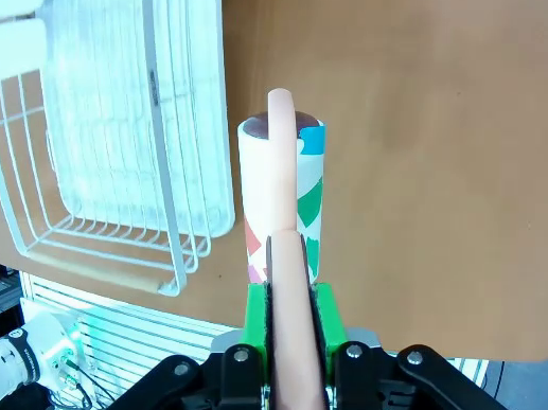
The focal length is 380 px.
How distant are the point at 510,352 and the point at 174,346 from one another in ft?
1.841

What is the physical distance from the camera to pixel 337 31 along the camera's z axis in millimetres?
420

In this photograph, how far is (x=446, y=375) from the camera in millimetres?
96

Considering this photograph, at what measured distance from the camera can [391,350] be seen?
0.458 metres

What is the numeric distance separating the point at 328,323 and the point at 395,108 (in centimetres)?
34.3

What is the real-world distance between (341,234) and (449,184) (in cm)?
14.1

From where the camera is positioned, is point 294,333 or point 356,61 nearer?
point 294,333

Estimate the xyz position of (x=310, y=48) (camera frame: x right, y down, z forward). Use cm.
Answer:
(4.1, -18.6, 43.3)

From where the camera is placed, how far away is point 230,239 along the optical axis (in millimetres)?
506

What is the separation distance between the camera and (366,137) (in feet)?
1.410

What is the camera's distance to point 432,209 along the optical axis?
0.417m

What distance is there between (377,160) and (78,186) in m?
0.437

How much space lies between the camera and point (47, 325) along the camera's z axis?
29.98 inches

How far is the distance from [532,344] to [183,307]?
49.1 centimetres

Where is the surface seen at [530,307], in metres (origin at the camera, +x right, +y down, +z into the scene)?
(0.314, 0.125, 0.392)

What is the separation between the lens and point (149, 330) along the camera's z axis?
27.12 inches

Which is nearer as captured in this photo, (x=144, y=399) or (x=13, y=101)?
(x=144, y=399)

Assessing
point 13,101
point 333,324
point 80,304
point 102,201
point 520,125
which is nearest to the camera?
point 333,324

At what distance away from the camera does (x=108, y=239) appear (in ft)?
1.822

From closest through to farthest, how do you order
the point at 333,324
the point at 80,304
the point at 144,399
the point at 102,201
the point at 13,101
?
the point at 144,399 < the point at 333,324 < the point at 102,201 < the point at 13,101 < the point at 80,304

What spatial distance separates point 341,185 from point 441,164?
11.8 centimetres

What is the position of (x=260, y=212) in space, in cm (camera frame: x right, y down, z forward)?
(-0.7, 0.4, 20.1)
